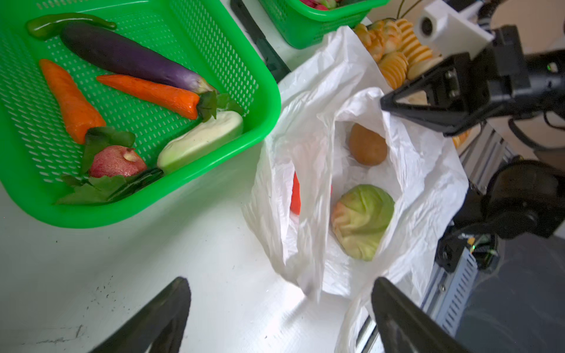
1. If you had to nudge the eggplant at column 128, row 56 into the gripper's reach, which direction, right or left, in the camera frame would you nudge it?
Right
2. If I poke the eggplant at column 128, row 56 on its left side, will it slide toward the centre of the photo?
Yes
